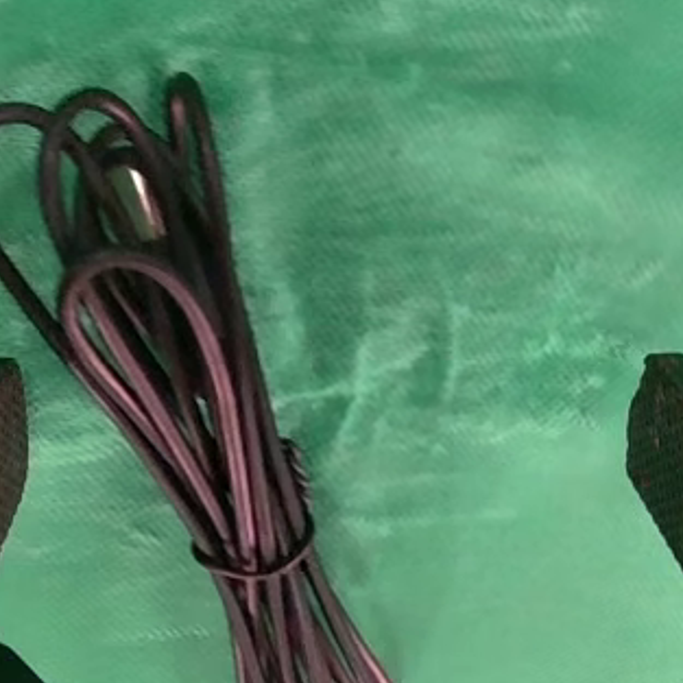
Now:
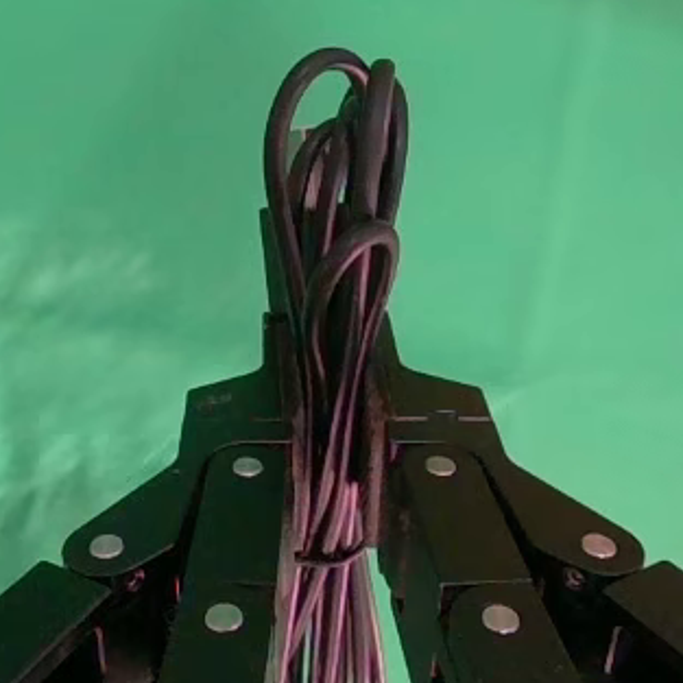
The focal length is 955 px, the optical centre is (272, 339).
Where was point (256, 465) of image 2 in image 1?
on the gripper
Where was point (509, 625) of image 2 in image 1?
on the gripper
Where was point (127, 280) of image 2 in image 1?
[549, 6]
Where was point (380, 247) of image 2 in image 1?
moved
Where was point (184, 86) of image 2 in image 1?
out of view
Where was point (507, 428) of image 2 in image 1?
out of view
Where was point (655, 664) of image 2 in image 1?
on the gripper
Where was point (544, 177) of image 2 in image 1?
out of view
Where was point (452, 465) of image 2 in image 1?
on the gripper
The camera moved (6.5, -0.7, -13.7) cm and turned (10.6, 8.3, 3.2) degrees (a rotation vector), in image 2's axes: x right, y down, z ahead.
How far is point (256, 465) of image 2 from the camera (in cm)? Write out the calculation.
Same point in image 1: it moves with the camera, so can't triangulate
Depth by eye ≈ 11.5 cm
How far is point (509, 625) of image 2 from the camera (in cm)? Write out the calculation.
Same point in image 1: it moves with the camera, so can't triangulate
Depth by eye ≈ 8.8 cm
